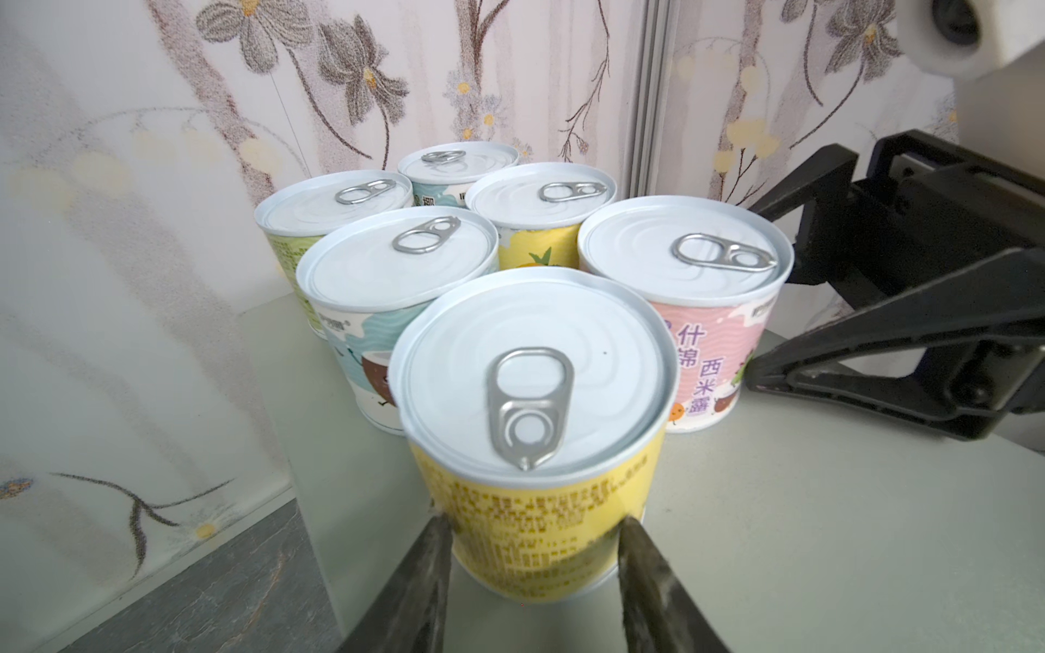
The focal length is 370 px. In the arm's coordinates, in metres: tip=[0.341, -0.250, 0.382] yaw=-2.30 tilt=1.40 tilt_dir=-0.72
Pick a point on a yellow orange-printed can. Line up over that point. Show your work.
Yellow orange-printed can: pixel (535, 429)
Going straight down, the gripper lands at: (531, 533)
Gap right in the picture ~ 0.003 m
Gap up in the picture ~ 0.005 m
Picture right, in the arm's axes = (cos(yaw), sin(yaw)) = (cos(-2.30), sin(-2.30)) = (-0.666, -0.746)
Picture up, in the arm's axes = (-sin(yaw), cos(yaw)) = (0.746, -0.666)
Move = gap right * picture right + gap up * picture up = 0.003 * (-0.666, -0.746) + 0.005 * (0.746, -0.666) = (0.002, -0.006) m
Target = tip + move = (0.341, -0.250) + (0.002, -0.006) = (0.343, -0.256) m
Distance to move = sqrt(0.002**2 + (-0.006)**2) = 0.006 m
Lined up before the move (within 0.02 m)? 0.006 < 0.02, so yes
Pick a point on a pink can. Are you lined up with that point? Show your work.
Pink can: pixel (694, 252)
Going straight down, the gripper lands at: (531, 533)
Gap right in the picture ~ 0.062 m
Gap up in the picture ~ 0.075 m
Picture right, in the arm's axes = (cos(yaw), sin(yaw)) = (cos(-2.30), sin(-2.30)) = (-0.666, -0.746)
Picture up, in the arm's axes = (-sin(yaw), cos(yaw)) = (0.746, -0.666)
Move = gap right * picture right + gap up * picture up = 0.062 * (-0.666, -0.746) + 0.075 * (0.746, -0.666) = (0.015, -0.096) m
Target = tip + move = (0.341, -0.250) + (0.015, -0.096) = (0.356, -0.346) m
Distance to move = sqrt(0.015**2 + (-0.096)**2) = 0.097 m
Lined up (within 0.02 m)? 0.097 >= 0.02, so no
